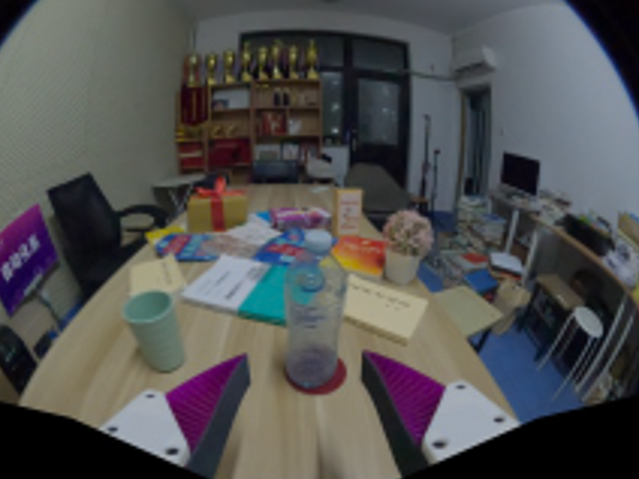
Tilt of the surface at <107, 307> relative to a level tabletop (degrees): 0
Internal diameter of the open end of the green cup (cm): 8
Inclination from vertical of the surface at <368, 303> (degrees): 87
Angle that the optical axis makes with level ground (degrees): 21
